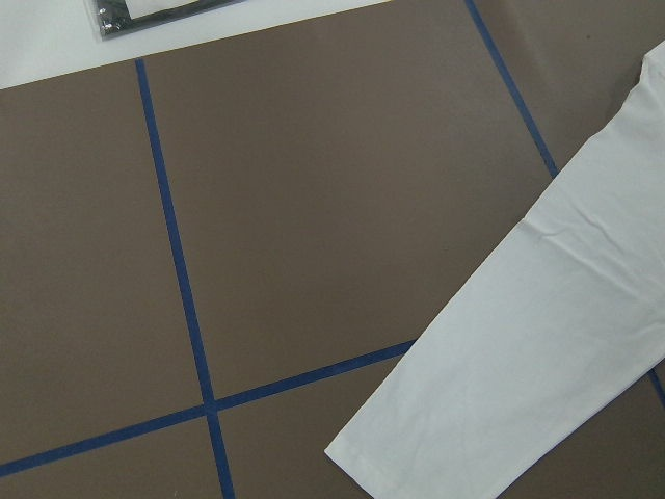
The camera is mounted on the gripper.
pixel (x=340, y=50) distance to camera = 56.4 cm
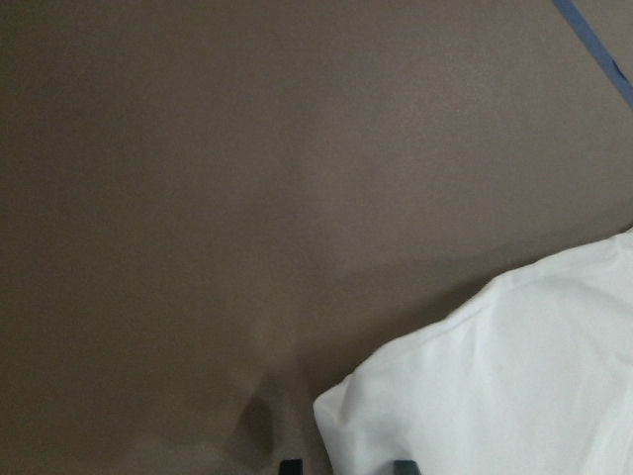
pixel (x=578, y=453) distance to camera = 21.8 cm
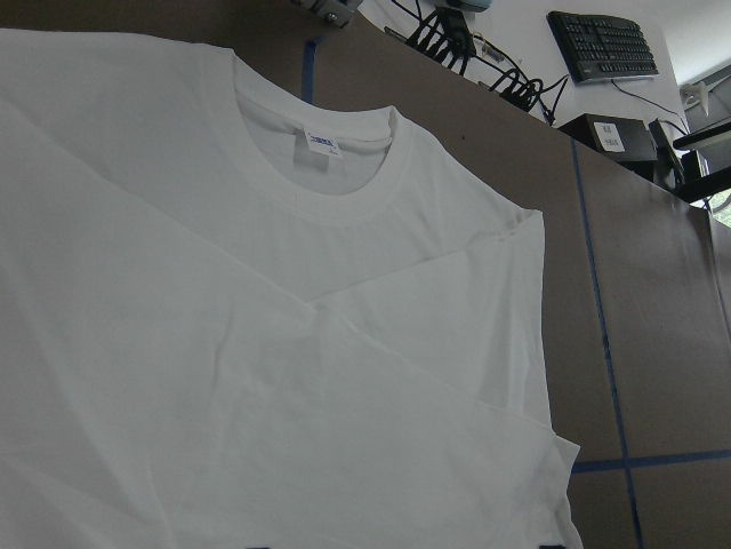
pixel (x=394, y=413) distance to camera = 38.7 cm
